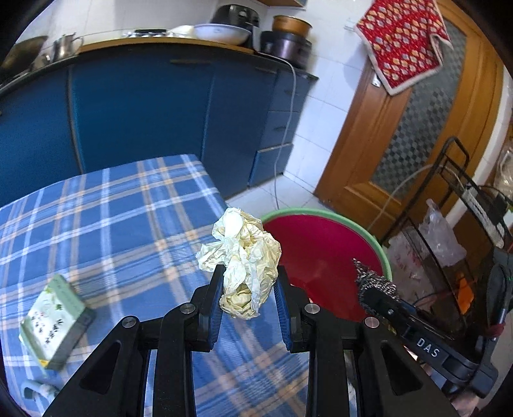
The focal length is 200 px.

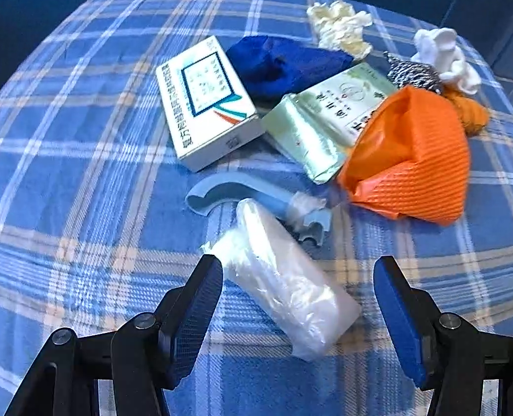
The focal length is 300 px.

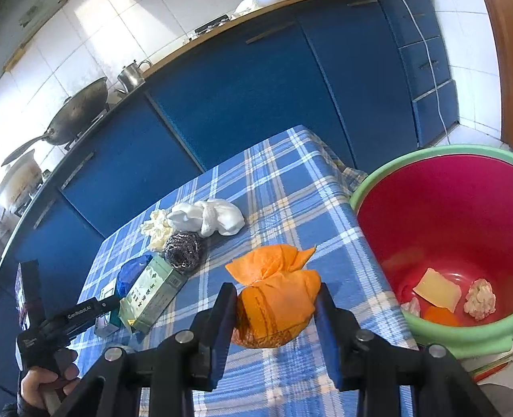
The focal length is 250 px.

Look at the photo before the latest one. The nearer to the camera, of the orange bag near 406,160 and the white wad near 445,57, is the orange bag.
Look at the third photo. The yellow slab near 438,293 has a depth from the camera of 31.2 centimetres.
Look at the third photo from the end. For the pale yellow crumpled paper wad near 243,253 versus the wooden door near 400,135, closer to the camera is the pale yellow crumpled paper wad.
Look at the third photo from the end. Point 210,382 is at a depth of 11.8 centimetres.
